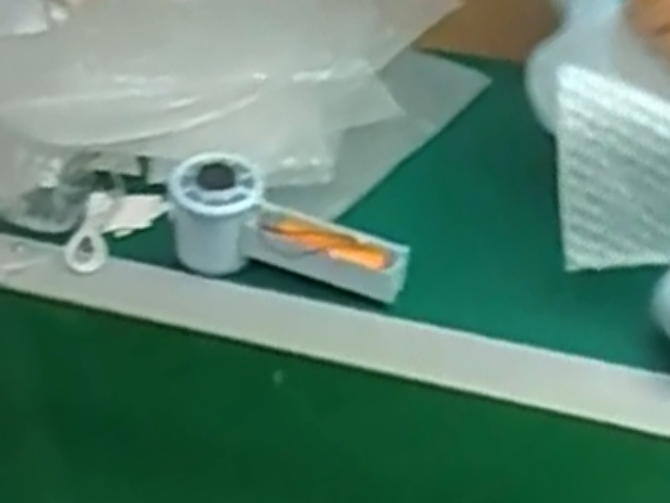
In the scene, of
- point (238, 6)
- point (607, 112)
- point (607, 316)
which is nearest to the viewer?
point (607, 112)

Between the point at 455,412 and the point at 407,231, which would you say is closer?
the point at 455,412

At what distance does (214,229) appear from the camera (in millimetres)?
778

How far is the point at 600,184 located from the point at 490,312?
127 millimetres

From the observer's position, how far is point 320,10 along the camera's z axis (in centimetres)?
88.5

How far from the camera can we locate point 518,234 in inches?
32.08

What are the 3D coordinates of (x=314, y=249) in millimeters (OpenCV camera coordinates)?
(-13, -1, 774)

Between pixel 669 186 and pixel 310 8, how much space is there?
11.85 inches

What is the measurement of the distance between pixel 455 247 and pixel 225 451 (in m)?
0.20

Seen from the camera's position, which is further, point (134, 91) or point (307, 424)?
point (134, 91)

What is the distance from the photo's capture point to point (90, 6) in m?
0.98

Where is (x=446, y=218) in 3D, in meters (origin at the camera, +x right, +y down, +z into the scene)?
(0.073, -0.022, 0.829)

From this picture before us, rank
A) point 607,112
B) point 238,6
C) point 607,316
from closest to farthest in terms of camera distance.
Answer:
point 607,112 < point 607,316 < point 238,6

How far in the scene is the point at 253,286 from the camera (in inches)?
31.07

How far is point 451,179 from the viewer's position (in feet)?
2.75

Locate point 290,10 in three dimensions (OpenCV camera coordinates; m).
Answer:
(-0.032, -0.174, 0.900)

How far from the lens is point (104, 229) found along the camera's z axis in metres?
0.84

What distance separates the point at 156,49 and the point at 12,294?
200 millimetres

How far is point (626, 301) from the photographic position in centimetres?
78.9

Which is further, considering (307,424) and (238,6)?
(238,6)

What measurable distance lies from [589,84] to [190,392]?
11.70 inches

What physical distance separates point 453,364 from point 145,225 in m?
0.24

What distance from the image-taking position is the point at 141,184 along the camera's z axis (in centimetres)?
86.1
